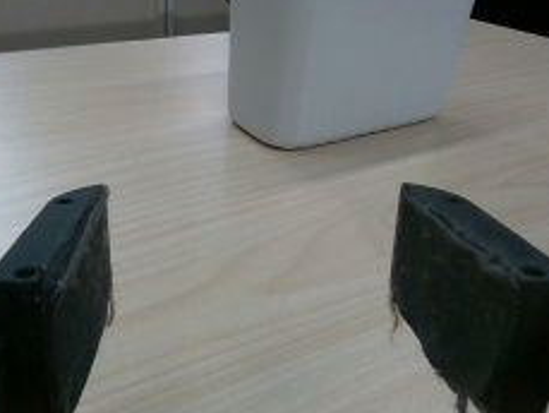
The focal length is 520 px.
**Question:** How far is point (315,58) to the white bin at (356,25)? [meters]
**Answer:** 0.028 meters

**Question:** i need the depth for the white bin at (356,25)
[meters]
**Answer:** 0.276 meters

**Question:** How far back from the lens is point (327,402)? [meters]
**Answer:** 0.160 meters

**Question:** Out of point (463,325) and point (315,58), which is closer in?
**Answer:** point (463,325)

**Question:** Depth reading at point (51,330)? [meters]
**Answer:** 0.066 meters

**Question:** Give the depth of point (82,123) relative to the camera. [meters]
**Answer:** 0.307 meters

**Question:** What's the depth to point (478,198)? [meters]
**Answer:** 0.281 meters

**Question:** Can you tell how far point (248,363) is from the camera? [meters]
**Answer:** 0.168 meters

